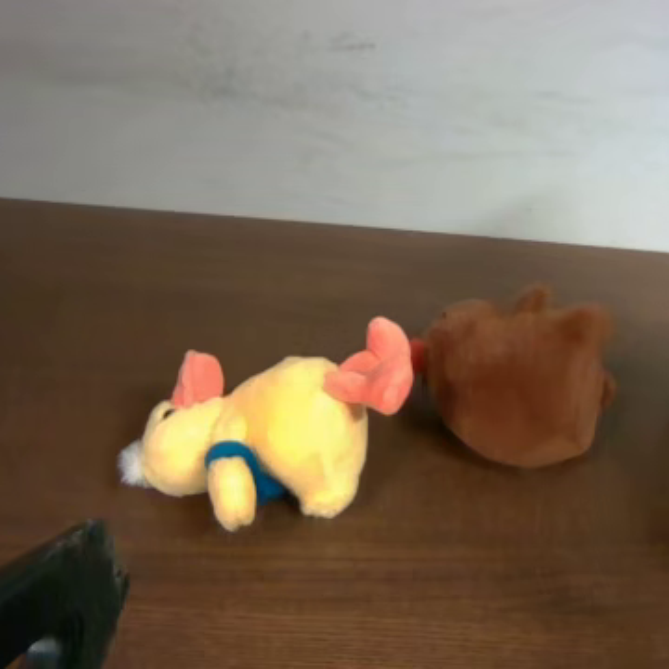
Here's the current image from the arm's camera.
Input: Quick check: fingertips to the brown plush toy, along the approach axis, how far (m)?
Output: 0.218 m
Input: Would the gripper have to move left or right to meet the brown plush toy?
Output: Right
